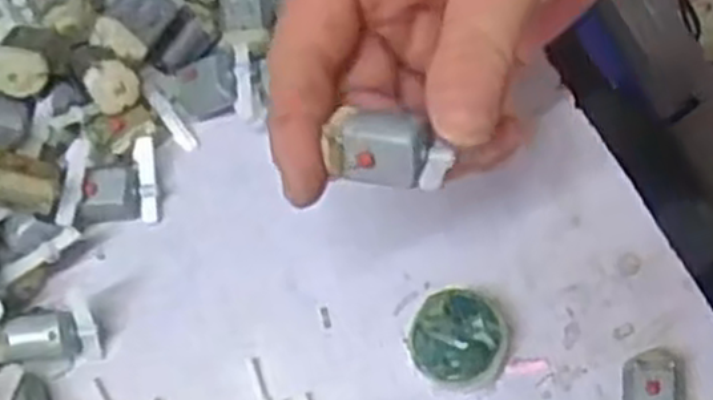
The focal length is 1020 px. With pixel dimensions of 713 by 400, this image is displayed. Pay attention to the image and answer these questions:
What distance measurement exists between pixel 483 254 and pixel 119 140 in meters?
0.141

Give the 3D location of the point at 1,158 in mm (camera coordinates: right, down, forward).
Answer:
(-118, -14, 370)

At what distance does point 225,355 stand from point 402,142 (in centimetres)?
13.7

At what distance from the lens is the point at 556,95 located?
39.0cm

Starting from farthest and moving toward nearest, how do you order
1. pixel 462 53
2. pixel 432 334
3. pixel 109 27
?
pixel 109 27
pixel 432 334
pixel 462 53

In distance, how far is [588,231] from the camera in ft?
1.207

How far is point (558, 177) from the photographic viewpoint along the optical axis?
0.377 meters

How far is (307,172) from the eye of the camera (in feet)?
0.913

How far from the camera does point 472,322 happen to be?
34.4cm

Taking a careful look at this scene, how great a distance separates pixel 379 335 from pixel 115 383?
0.093 meters

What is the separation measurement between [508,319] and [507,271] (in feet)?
0.058

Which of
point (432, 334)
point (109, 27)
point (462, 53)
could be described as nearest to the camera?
point (462, 53)

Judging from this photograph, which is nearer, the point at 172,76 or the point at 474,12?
the point at 474,12

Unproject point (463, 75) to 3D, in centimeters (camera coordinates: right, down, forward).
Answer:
(2.9, -3.3, 26.9)

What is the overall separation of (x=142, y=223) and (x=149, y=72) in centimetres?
5.9

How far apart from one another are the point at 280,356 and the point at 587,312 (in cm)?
11.0

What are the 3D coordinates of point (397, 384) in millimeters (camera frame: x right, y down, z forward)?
(15, 65, 360)

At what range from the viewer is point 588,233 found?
368mm

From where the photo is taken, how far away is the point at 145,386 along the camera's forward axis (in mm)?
371

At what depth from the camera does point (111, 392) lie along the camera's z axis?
371 mm

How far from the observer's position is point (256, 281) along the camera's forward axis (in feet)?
1.251

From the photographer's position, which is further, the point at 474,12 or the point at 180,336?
the point at 180,336

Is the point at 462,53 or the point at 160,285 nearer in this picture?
the point at 462,53
